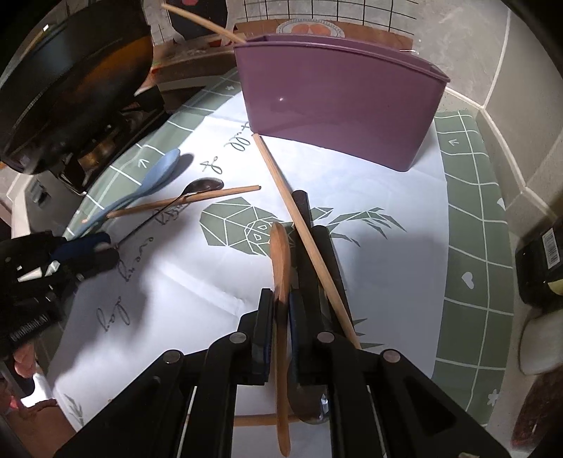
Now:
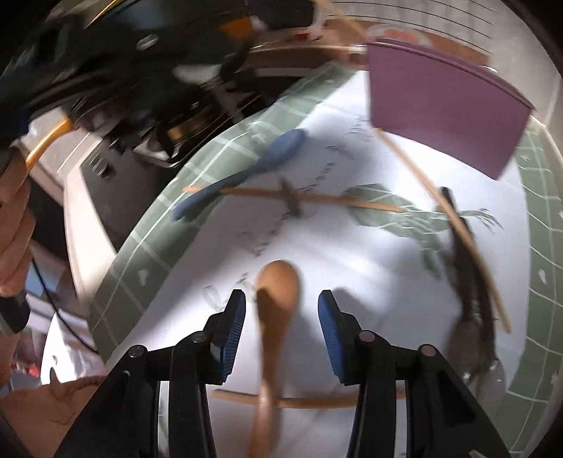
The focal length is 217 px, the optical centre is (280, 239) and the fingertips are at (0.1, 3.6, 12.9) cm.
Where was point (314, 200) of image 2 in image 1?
[175, 222]
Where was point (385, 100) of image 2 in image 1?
[260, 103]
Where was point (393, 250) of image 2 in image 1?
[239, 270]
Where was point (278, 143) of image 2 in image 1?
[158, 165]
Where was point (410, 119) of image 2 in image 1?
[290, 118]
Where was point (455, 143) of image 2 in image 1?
[346, 136]
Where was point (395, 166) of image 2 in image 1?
[262, 174]
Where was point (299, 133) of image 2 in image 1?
[176, 153]
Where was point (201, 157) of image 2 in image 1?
[100, 185]
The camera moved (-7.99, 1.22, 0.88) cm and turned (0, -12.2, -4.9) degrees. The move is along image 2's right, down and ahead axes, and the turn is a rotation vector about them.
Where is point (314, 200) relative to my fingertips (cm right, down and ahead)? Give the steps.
In image 1: (175, 222)
Lens distortion: too large to triangulate
Depth ≈ 17.8 cm
Right of the camera = (x − centre x) × depth / focal length = (314 − 280) × 17.8 / 217 = 2.8 cm
Down from the camera = (y − centre y) × depth / focal length = (200 − 239) × 17.8 / 217 = -3.2 cm
From the fingertips = (right, down, depth) − fingertips = (2.8, -3.2, 17.8) − (0.1, 3.6, 12.9) = (2.7, -6.8, 4.9) cm
Between the fingers? no
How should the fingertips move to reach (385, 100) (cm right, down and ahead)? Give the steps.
In image 1: (260, 103)
Lens distortion: too large to triangulate
Depth ≈ 17.4 cm
Right of the camera ≈ 11.0 cm
Down from the camera ≈ -14.5 cm
From the fingertips = (right, down, depth) − fingertips = (11.0, -14.5, 17.4) − (0.1, 3.6, 12.9) = (10.9, -18.1, 4.5) cm
Between the fingers? no
